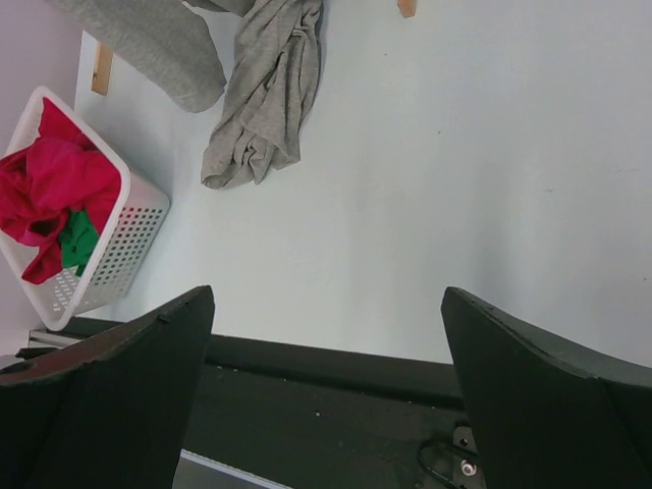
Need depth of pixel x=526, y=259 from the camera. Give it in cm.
35.9 centimeters
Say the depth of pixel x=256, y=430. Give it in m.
0.485 meters
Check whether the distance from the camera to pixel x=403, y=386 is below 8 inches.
No
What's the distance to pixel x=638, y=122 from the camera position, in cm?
32.7 centimeters
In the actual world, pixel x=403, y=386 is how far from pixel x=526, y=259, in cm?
17.3 centimeters
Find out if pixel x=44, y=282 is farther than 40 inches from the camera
No
